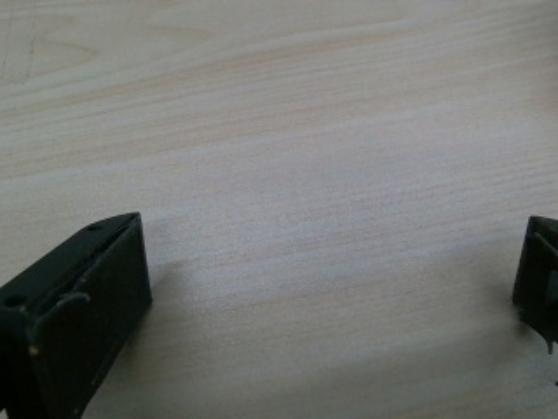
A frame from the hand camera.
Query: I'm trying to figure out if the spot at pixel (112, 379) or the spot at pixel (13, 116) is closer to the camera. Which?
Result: the spot at pixel (112, 379)
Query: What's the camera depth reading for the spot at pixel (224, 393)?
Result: 8.9 cm
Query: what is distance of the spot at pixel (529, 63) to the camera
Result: 12.9 cm
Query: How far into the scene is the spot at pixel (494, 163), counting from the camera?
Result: 11.3 cm
